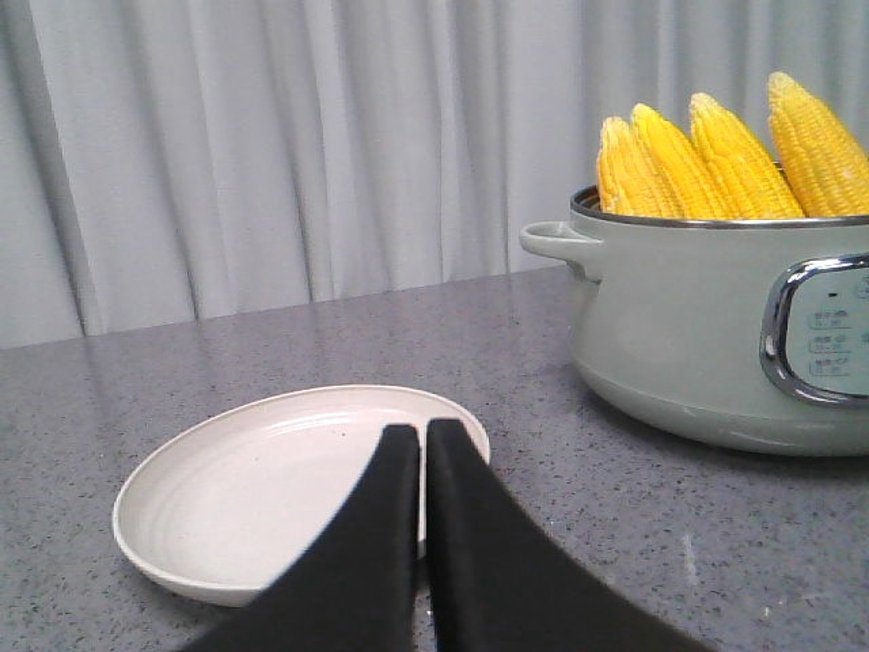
Estimate the distance from the fingertips to the white plate at x=224, y=505. -> The gap is 28.7 centimeters.
Is the corn at x=737, y=159 less than 20 centimeters from the gripper's fingertips? True or false? -> false
